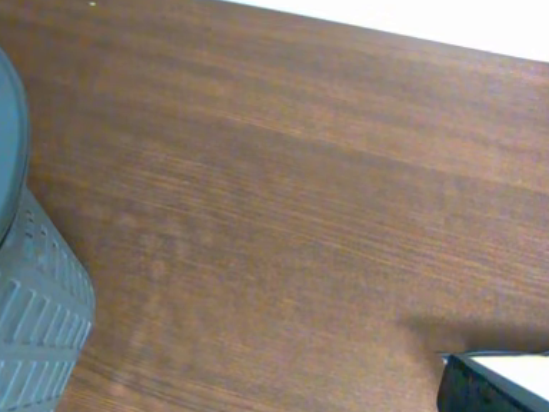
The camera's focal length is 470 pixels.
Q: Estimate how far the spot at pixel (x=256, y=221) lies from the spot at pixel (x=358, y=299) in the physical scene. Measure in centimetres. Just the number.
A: 11.5
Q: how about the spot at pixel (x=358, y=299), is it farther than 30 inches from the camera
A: no
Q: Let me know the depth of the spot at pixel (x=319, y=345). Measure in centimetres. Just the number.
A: 40.3
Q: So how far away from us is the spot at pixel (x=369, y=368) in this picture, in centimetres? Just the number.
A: 39.9
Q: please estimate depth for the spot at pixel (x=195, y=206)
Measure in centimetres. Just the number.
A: 44.2
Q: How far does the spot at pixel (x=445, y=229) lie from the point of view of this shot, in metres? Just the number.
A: 0.450
